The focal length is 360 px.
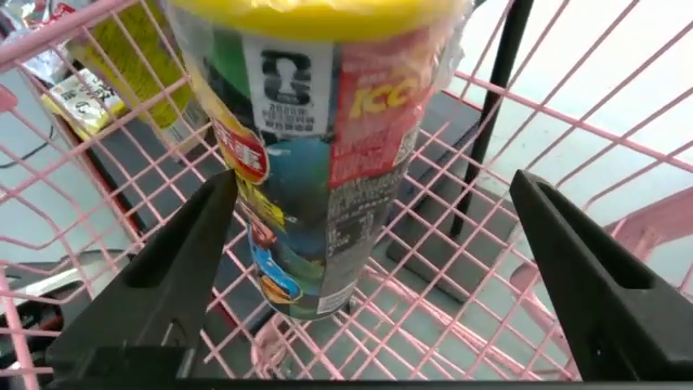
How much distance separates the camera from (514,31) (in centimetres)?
44.4

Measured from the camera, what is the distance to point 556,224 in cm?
9.6

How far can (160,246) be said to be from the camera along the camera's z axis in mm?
87

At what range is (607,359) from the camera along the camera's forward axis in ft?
0.248

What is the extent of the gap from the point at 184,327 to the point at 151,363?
0.022m

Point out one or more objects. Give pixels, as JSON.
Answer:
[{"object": "chip can", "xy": [324, 163]}]

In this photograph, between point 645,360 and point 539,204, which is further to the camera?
point 539,204

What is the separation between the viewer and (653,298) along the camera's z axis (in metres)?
0.073

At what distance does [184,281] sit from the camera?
0.271 ft

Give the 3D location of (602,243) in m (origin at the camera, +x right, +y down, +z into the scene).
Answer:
(0.065, 0.012, 0.089)

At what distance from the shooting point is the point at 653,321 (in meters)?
0.068

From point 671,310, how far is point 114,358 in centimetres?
10.5

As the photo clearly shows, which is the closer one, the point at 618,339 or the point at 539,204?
the point at 618,339

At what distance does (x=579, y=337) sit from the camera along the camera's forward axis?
86mm

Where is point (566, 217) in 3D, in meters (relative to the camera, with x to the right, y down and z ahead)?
(0.061, 0.006, 0.098)
